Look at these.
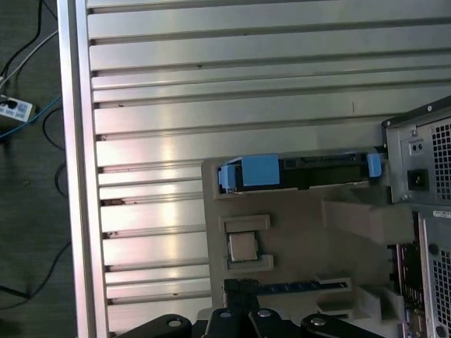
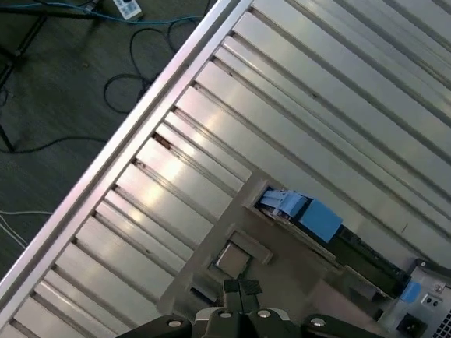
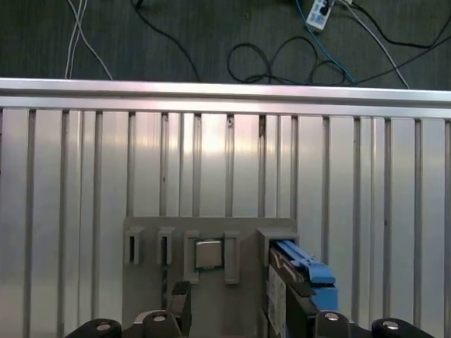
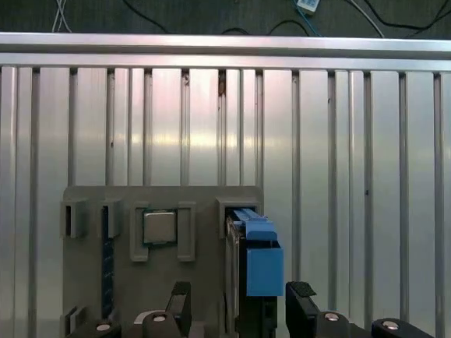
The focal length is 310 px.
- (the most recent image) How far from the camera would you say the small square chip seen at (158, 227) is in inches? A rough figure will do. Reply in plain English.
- The camera is 12 in from the small square chip seen at (158, 227).
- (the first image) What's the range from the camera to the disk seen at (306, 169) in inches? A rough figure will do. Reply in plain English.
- Roughly 9 in from the viewpoint.
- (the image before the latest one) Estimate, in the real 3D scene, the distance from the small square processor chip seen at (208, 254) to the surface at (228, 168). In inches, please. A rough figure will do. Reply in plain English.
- It's about 4 in.
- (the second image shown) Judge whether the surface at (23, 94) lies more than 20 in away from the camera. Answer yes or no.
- yes
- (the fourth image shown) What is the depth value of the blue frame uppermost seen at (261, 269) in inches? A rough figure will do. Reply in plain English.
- About 7 in from the camera.
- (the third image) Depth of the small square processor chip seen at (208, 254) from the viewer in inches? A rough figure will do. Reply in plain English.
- Its depth is about 14 in.
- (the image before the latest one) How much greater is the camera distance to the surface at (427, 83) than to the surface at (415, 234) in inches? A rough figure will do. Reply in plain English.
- 35 in, approximately.
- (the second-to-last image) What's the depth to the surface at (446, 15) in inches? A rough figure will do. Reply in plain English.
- 51 in, roughly.
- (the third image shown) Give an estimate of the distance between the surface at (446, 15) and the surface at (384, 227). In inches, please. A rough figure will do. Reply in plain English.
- My estimate is 54 in.
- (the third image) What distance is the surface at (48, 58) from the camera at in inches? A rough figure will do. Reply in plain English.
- Maybe 47 in.
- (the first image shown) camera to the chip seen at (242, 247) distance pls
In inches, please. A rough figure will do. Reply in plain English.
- 14 in or so.
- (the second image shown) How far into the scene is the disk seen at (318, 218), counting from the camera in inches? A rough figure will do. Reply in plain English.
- Somewhere near 9 in.
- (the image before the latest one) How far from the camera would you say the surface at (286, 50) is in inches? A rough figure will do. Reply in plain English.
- Somewhere near 49 in.
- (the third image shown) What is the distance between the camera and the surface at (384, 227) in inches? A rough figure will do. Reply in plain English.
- That's 15 in.
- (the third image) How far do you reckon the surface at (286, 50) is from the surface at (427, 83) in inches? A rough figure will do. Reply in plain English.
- Close to 24 in.
